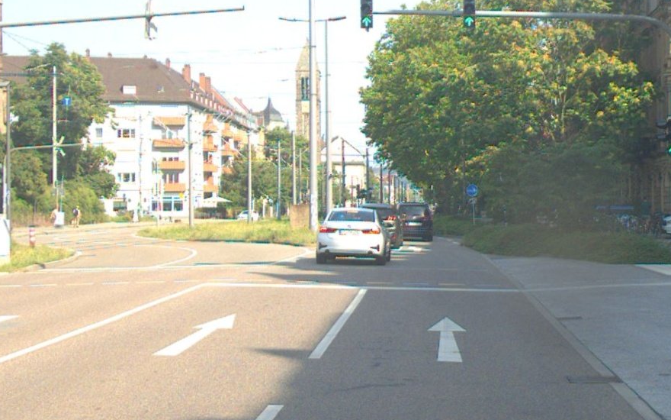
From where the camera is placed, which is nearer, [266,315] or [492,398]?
[492,398]

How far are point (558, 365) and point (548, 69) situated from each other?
54.3m

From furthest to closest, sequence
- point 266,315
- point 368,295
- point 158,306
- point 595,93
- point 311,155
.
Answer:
point 595,93, point 311,155, point 368,295, point 158,306, point 266,315

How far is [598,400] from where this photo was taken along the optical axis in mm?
9843

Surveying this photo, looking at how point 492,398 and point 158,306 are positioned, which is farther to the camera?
point 158,306

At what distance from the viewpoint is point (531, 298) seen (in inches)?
796

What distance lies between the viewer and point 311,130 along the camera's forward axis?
4881 centimetres

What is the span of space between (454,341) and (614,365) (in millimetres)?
2540

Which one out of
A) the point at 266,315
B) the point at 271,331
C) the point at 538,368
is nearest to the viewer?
the point at 538,368

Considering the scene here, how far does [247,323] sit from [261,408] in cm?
665

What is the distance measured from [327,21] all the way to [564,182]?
15.0 m

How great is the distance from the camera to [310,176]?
48942mm

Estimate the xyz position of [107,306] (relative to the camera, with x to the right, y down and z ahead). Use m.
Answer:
(-3.39, 1.37, 18.67)

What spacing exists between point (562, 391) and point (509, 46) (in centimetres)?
5916

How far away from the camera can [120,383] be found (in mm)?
10752

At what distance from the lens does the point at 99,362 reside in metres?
12.2

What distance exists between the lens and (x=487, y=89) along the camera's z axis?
72990 millimetres

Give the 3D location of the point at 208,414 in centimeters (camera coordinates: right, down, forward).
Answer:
(-94, 145, 931)

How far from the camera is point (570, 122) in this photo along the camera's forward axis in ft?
232

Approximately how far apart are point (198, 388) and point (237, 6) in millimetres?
17613

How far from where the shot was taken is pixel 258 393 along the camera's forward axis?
10.3 meters

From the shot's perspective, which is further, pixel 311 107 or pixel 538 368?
pixel 311 107

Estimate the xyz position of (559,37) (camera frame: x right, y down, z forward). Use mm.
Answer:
(12028, -8865, 65495)
